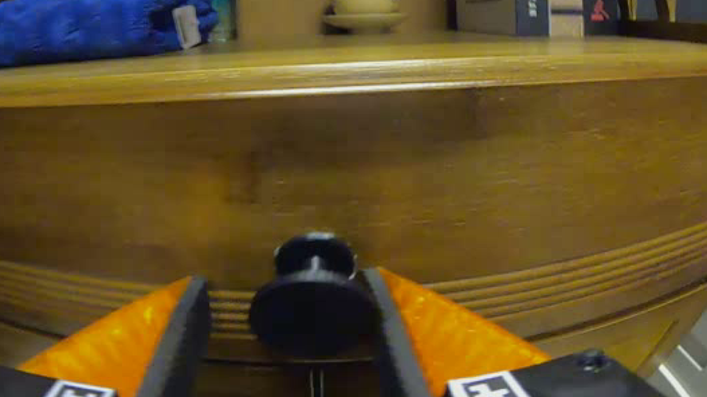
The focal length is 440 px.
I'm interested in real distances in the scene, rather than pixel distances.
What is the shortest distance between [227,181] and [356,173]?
4.6cm

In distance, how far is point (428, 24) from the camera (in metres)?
0.497

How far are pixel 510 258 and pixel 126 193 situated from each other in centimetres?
15.7

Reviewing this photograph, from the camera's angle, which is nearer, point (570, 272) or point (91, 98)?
point (91, 98)

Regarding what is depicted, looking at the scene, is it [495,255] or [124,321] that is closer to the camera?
[124,321]

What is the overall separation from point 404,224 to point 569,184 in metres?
0.071

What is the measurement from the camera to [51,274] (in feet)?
0.549

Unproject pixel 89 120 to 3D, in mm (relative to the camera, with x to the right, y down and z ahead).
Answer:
(-96, -29, 138)

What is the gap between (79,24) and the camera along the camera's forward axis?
0.759ft

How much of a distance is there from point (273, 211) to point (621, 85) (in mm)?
150

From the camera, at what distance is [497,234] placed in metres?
0.173

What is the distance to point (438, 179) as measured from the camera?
0.159m

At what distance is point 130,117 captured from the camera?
0.139 m

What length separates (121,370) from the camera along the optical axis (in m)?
0.092

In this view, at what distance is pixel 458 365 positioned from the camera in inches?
4.05

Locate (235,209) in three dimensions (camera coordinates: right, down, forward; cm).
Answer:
(-4.2, 0.6, 15.7)

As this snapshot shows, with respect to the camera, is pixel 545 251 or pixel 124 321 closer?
pixel 124 321

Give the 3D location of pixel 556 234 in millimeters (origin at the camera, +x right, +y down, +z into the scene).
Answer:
(87, 22, 177)

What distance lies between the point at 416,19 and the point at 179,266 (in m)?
0.458

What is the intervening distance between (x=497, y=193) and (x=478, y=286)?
0.161 feet

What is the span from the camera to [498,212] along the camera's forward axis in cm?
16.8
